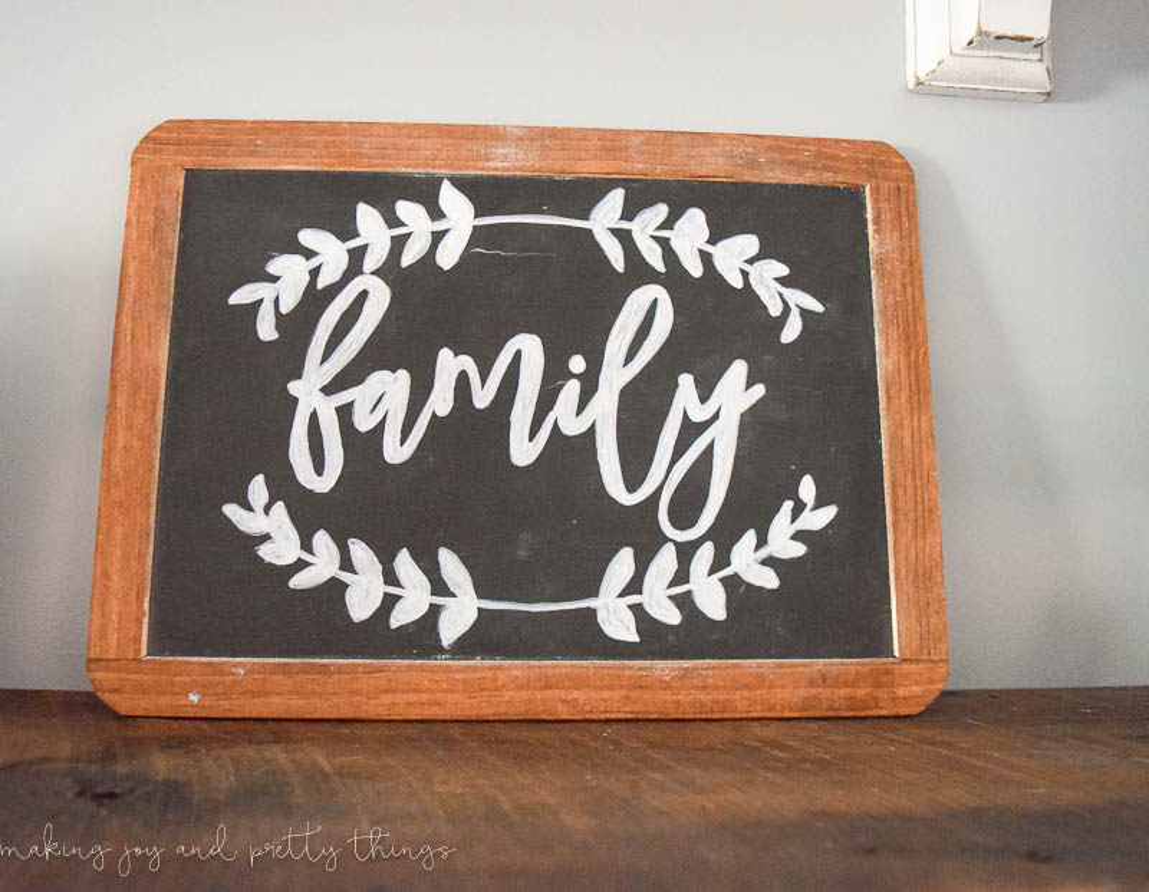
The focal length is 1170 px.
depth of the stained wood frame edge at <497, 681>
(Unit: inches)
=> 15.7
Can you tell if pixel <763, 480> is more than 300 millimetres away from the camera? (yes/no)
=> Yes
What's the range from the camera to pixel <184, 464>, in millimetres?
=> 408
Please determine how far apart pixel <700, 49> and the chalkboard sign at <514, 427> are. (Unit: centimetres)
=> 17.8
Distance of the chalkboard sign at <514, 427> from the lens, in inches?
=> 16.5
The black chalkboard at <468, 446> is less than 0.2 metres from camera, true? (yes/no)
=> No
